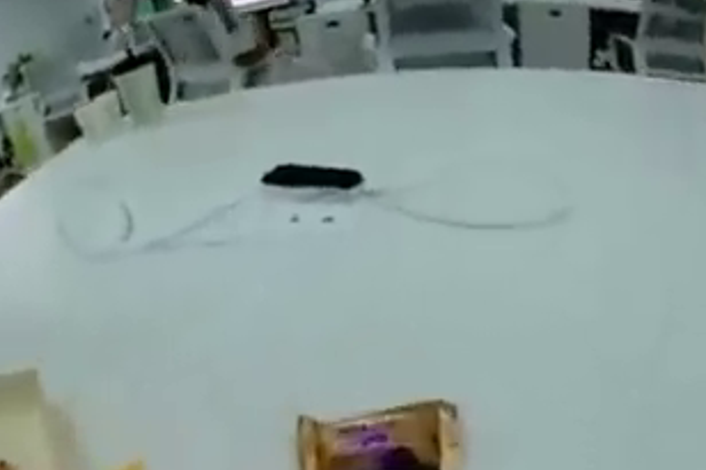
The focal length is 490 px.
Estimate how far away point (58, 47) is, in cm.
451.3
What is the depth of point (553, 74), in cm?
76.5
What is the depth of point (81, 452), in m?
0.274
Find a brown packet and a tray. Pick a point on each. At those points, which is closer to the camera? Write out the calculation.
Brown packet: at (381, 445), depth ~ 23.1 cm
Tray: at (30, 418), depth ~ 29.3 cm
Compare the depths: 23.1 < 29.3
Answer: brown packet
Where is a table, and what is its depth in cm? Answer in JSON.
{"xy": [697, 310], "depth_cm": 27.7}
